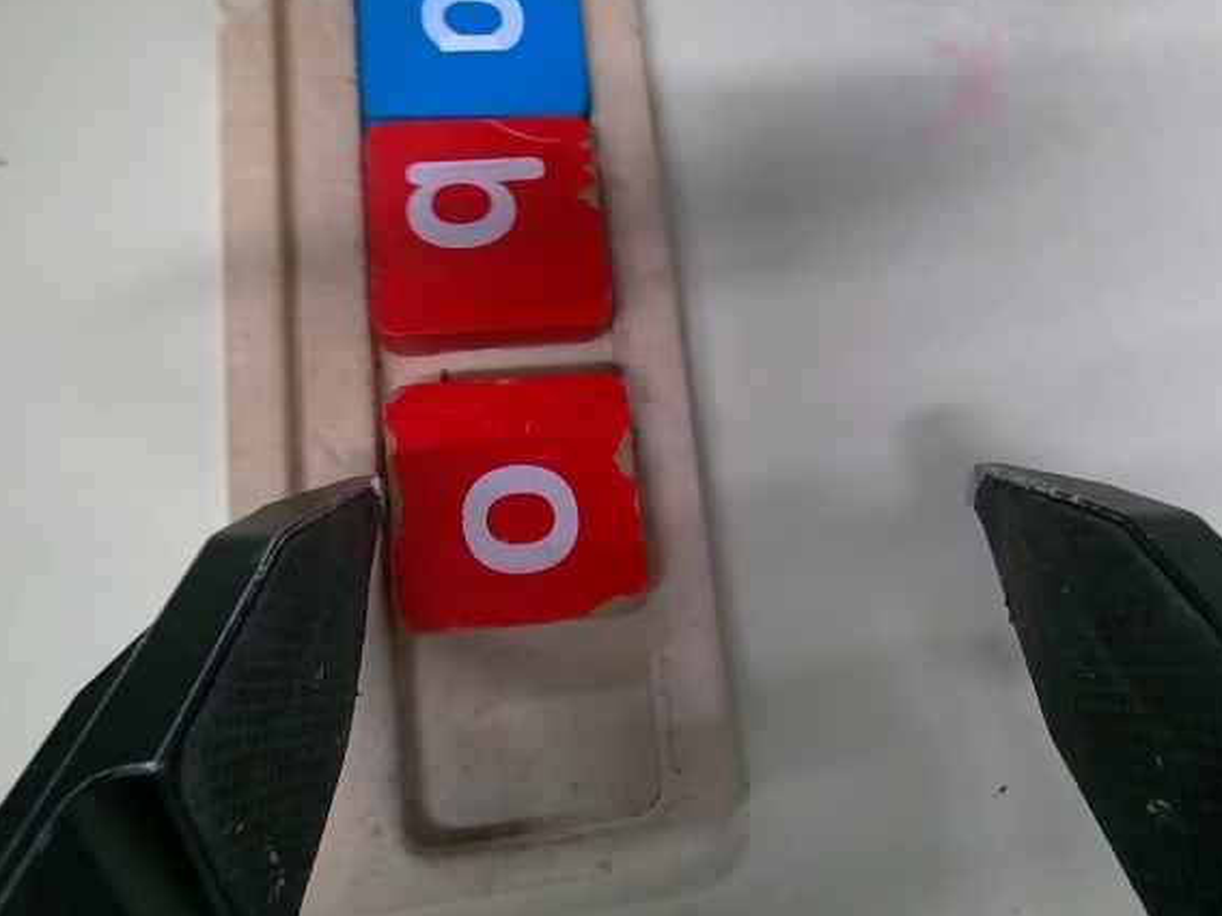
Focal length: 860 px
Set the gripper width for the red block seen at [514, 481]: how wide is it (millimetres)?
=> Approximately 31 millimetres.
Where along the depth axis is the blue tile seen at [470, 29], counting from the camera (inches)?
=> Approximately 4.9 inches.
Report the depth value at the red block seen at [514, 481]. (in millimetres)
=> Approximately 111 millimetres.
